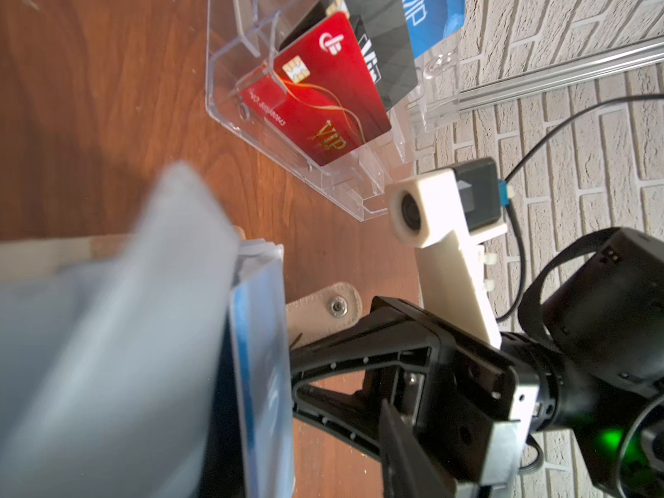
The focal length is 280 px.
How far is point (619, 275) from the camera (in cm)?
13.5
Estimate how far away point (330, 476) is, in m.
0.192
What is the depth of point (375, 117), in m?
0.161
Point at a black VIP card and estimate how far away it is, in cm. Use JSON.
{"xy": [378, 19], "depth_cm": 13.1}
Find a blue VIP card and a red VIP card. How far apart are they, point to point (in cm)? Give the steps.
Blue VIP card: at (436, 18), depth ≈ 15.7 cm
Red VIP card: at (317, 99), depth ≈ 14.0 cm
Gap in the image plane ≈ 8.4 cm
Depth gap = 15.7 - 14.0 = 1.7 cm
Straight-line distance = √(gap in the image plane² + depth gap²) = √(8.4² + 1.7²) = 8.6 cm
